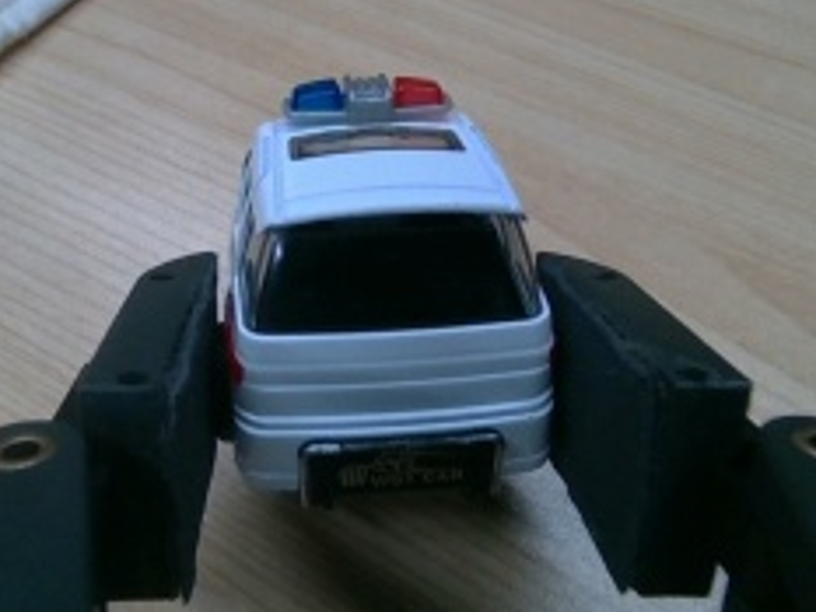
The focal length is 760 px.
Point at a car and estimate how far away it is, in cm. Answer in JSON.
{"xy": [386, 309], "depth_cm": 8.0}
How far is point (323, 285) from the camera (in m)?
0.079
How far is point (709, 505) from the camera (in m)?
0.070
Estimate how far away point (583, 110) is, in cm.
16.5
